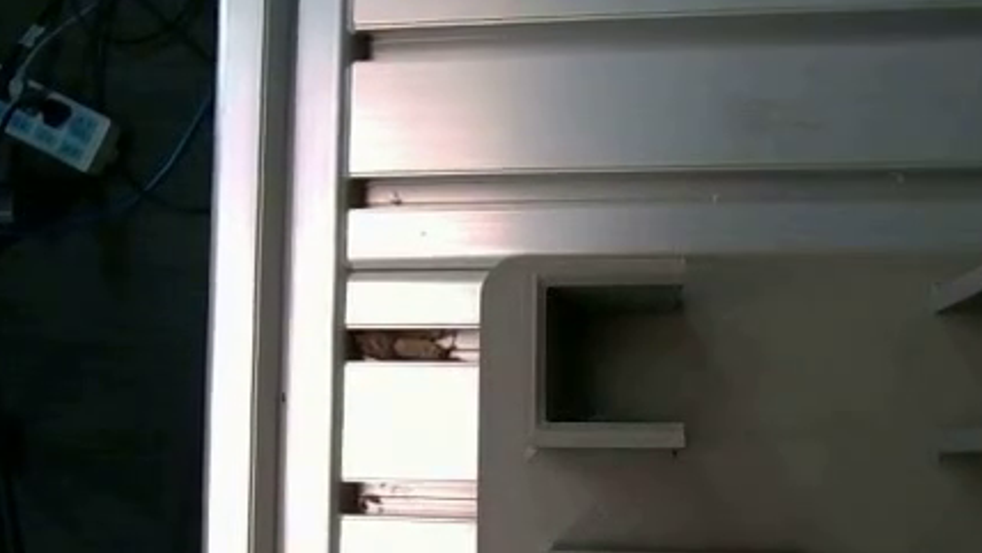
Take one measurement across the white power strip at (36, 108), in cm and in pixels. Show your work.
Actual size ~ 7.1 cm
Edges: (20, 141), (46, 90)
Size in pixels = sqrt((46 - 20)**2 + (141 - 90)**2) = 57 px
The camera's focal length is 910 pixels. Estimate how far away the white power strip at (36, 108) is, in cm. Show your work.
Depth = focal length * actual size / size in pixels = 910 * 7.1 / 57 = 113.4 cm
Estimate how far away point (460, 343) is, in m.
0.235
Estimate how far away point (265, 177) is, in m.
0.240
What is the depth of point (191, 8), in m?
1.122
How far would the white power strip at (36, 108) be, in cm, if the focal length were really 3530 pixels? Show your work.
Depth = focal length * actual size / size in pixels = 3530 * 7.1 / 57 = 439.7 cm
